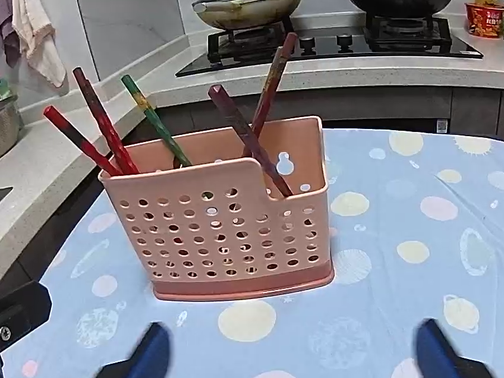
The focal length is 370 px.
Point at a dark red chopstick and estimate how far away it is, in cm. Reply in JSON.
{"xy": [51, 112], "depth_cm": 20.6}
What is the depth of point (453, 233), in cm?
38.0
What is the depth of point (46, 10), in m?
0.632
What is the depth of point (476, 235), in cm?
37.1
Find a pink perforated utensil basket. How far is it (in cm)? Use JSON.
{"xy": [206, 230], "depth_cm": 29.9}
